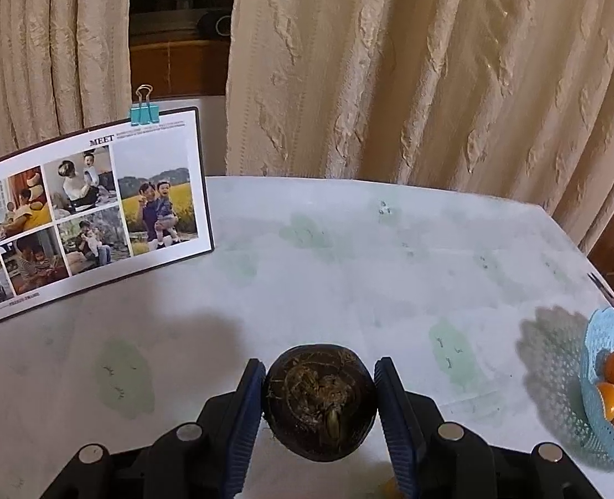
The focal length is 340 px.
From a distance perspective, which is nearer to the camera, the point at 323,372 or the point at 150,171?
the point at 323,372

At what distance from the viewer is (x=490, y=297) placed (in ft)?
1.111

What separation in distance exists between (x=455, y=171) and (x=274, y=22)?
470 mm

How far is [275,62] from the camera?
53.1 cm

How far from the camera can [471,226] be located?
44.2cm

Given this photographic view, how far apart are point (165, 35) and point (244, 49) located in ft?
0.689

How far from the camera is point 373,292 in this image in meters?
0.321

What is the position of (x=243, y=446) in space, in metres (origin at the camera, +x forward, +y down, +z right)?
(0.077, 0.051, -0.017)

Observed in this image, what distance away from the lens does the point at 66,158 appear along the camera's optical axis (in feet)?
0.748

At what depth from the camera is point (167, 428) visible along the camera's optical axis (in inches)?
7.70

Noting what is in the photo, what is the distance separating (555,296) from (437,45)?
16.83 inches

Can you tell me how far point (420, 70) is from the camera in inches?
20.06

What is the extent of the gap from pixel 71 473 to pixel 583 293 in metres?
0.559

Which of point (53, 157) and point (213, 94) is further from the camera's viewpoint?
point (213, 94)

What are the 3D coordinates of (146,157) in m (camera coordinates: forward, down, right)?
(0.270, -0.084, -0.141)

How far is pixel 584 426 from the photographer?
214 mm

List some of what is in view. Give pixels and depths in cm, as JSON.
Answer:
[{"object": "photo board", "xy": [68, 225], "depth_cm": 24.8}, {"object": "dark brown round fruit", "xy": [320, 402], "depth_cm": 10.0}, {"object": "round table", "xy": [350, 269], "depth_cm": 34.1}]

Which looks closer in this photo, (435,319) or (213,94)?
(435,319)
